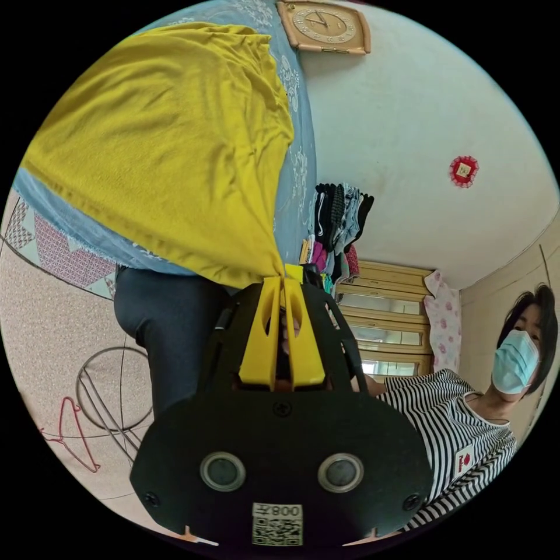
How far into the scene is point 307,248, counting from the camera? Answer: Close to 83.7 centimeters.
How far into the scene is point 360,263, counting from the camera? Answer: Close to 202.7 centimeters.
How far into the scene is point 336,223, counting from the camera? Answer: Close to 94.4 centimeters.
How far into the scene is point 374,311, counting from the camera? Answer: Close to 182.7 centimeters.
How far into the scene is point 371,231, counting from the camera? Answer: Close to 151.1 centimeters.
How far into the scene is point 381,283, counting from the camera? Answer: Close to 187.1 centimeters.
